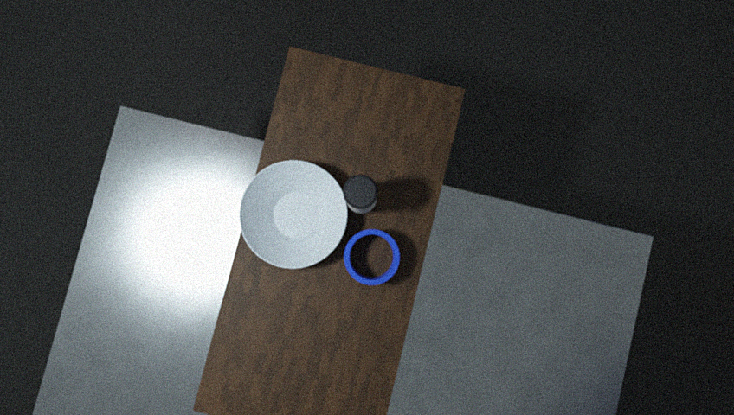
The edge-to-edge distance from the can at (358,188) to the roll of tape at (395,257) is 3.0 cm.
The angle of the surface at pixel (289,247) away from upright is 52°.
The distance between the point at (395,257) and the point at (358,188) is 14.9 cm.
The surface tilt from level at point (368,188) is 0°.
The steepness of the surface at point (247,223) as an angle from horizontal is 43°.
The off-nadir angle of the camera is 4°.
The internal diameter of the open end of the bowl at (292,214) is 17.8 cm.
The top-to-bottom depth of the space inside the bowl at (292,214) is 4.1 cm.
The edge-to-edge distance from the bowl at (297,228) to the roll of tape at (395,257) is 1.4 cm.
